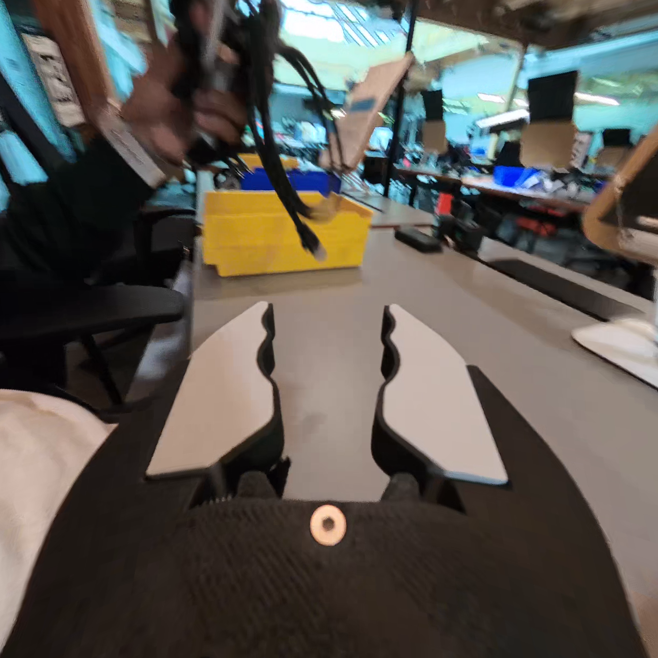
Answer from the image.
depth reading for the point at x=360, y=483 ... 218 mm
the point at x=649, y=443 vs the point at x=382, y=77 farther ... The point at x=382, y=77
camera depth of the point at x=429, y=325 ... 410 mm
the point at x=362, y=271 z distance from camera ... 559 mm
the point at x=572, y=209 compared to the point at x=161, y=236, nearer ... The point at x=161, y=236
Euclidean distance the point at x=362, y=271 to the point at x=572, y=209 ... 1634 mm
Euclidean the point at x=649, y=443–the point at x=360, y=483 ... 267 mm
